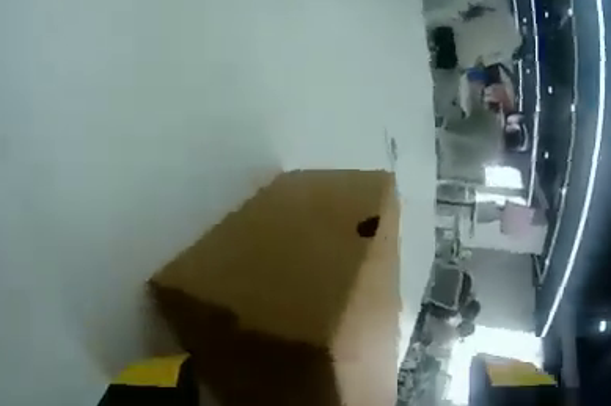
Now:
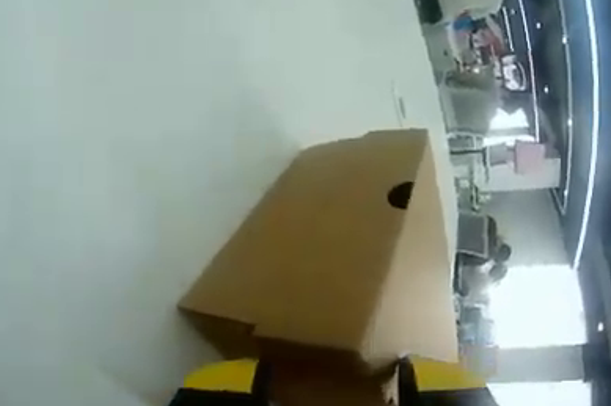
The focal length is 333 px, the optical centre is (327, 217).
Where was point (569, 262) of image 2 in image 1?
[537, 330]
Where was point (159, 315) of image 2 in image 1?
[126, 287]
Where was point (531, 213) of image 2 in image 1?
[509, 277]
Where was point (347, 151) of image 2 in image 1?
[323, 180]
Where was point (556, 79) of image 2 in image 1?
[558, 146]
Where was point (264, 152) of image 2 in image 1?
[249, 166]
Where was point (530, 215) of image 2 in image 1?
[507, 278]
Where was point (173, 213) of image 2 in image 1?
[157, 202]
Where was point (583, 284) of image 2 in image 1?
[547, 353]
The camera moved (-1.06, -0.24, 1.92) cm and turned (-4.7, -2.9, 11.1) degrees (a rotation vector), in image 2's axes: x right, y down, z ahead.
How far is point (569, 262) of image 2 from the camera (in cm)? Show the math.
Same point in image 1: (537, 330)
Lens distortion: too large to triangulate
Estimated depth ≈ 405.0 cm
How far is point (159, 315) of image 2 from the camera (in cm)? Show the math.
Same point in image 1: (126, 287)
Lens distortion: too large to triangulate
Estimated depth ≈ 12.8 cm
